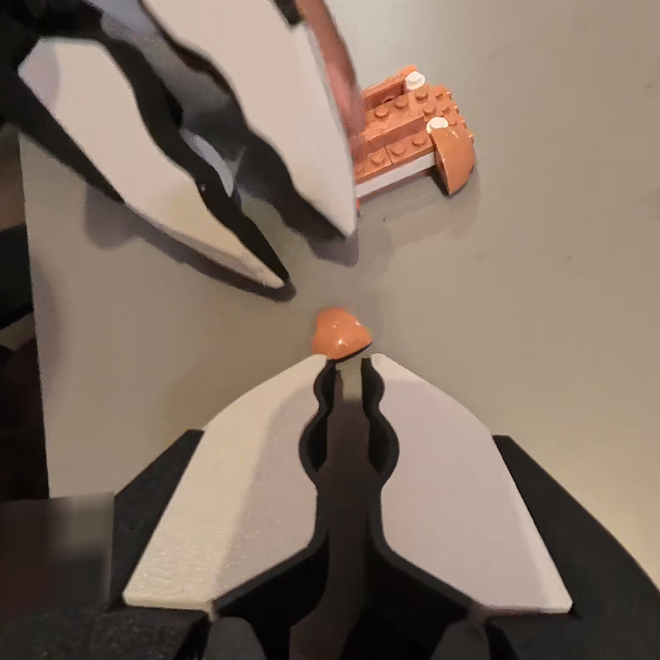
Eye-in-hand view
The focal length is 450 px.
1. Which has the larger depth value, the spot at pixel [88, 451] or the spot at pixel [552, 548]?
The spot at pixel [88, 451]
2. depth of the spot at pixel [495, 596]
5.9 cm
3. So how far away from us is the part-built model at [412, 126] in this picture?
17.5 cm
